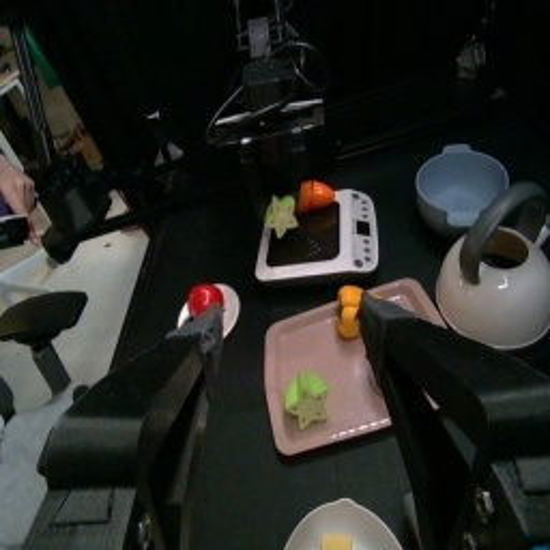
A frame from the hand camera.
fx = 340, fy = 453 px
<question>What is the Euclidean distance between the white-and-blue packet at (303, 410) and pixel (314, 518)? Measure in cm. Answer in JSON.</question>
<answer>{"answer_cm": null}</answer>
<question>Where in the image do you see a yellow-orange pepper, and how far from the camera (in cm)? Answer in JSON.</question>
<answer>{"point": [351, 308], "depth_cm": 43.2}</answer>
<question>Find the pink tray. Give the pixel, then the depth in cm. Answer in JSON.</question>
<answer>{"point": [351, 383], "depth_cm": 40.3}</answer>
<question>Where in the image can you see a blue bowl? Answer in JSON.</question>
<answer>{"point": [462, 183]}</answer>
